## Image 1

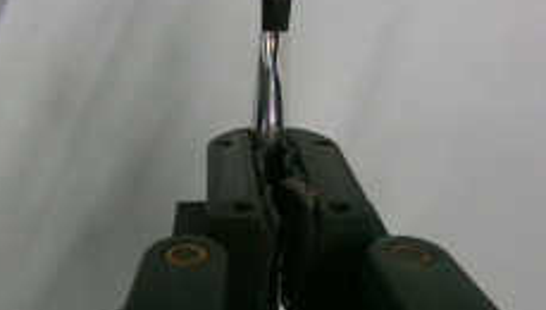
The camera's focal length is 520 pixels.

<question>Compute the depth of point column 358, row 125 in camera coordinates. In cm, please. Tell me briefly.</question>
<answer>Estimated at 16.5 centimetres.</answer>
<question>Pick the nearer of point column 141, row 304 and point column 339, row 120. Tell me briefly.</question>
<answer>Point column 141, row 304.</answer>
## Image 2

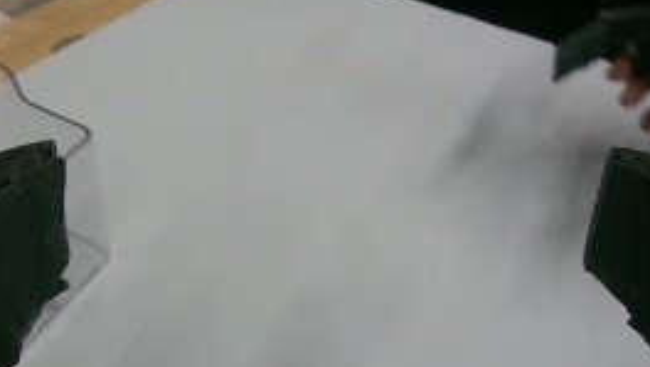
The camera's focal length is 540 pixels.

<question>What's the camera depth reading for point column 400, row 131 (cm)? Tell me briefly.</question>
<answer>Somewhere near 40.1 centimetres.</answer>
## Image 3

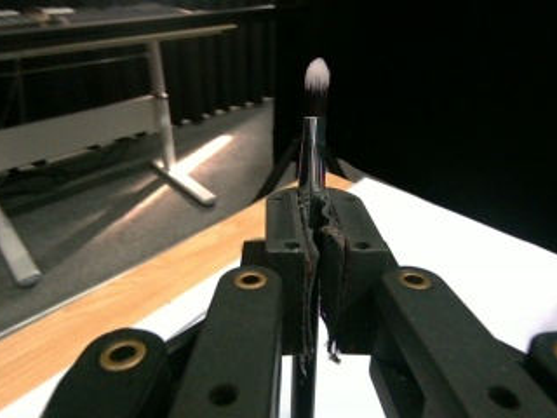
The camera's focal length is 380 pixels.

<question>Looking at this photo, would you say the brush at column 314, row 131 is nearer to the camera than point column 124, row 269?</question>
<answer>Yes</answer>
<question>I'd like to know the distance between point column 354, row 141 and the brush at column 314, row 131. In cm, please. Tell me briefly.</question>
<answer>Roughly 136.0 centimetres in a straight line.</answer>
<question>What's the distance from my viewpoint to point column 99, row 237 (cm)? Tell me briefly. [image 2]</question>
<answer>Depth: 26.5 centimetres.</answer>
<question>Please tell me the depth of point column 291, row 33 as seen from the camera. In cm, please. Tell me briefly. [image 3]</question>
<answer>It's 138.4 centimetres away.</answer>
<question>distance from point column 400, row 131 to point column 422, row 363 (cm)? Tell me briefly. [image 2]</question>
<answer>They're about 17.9 centimetres apart.</answer>
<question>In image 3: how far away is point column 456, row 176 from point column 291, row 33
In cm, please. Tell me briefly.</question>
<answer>I'd say 77.5 centimetres.</answer>
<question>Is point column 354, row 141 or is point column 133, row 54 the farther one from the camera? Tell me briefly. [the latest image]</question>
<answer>The farther one is point column 133, row 54.</answer>
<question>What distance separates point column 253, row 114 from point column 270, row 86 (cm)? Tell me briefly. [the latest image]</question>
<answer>It's about 34.4 centimetres.</answer>
